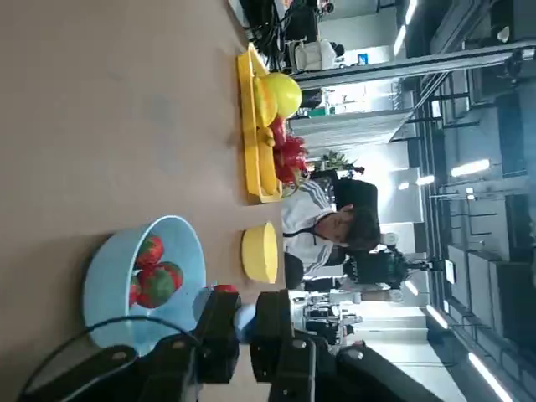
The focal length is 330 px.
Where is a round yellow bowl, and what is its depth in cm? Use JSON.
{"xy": [260, 242], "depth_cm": 58.2}
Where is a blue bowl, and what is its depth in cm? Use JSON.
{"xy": [106, 285], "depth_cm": 21.4}
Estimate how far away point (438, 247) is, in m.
6.40
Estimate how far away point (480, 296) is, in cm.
570.4
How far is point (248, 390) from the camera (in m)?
0.58
